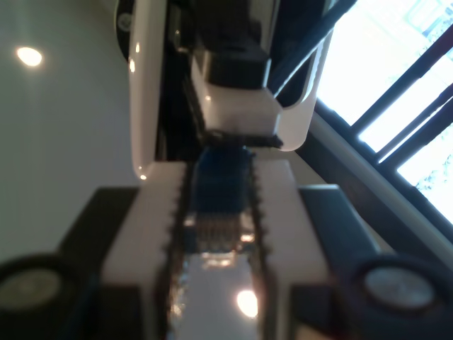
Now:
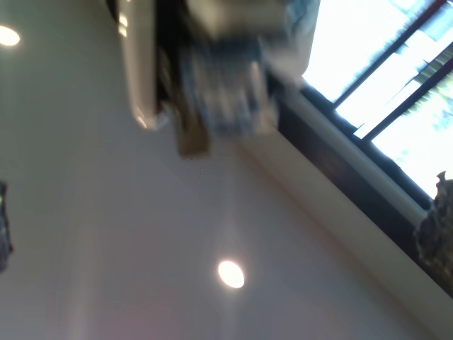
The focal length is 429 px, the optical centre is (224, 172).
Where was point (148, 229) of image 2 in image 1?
hidden
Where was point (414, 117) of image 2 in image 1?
[439, 146]
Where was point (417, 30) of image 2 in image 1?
[443, 59]
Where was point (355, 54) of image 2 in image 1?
[379, 82]
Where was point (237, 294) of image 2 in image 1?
[254, 323]
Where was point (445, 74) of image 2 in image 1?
out of view
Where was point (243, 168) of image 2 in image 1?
hidden
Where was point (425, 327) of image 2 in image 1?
out of view
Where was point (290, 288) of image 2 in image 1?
hidden
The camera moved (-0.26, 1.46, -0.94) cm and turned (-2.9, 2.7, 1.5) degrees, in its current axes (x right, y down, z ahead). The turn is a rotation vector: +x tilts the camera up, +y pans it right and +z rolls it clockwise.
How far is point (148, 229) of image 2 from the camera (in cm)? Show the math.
Same point in image 1: hidden, so can't triangulate
Depth ≈ 203.8 cm
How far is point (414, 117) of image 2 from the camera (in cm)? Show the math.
Same point in image 1: (439, 146)
Lens distortion: small
Without the rotation = (439, 146) rotated by (2.9, -2.7, -1.5) degrees = (414, 120)
Parallax in y = 120 − 117 = 3 px, too small to triangulate
Depth ≈ 286.1 cm
